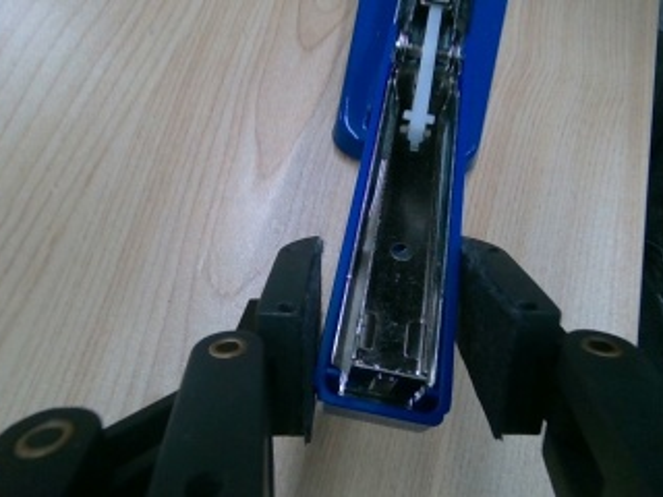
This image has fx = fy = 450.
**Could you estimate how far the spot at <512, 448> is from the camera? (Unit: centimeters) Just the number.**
12.6

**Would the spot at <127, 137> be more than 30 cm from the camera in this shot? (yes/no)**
No

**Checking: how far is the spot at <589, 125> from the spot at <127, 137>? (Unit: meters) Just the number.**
0.165

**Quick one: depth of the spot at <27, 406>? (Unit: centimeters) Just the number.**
12.8

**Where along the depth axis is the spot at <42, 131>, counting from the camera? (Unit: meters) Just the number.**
0.157

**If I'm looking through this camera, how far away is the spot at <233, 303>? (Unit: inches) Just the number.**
5.4

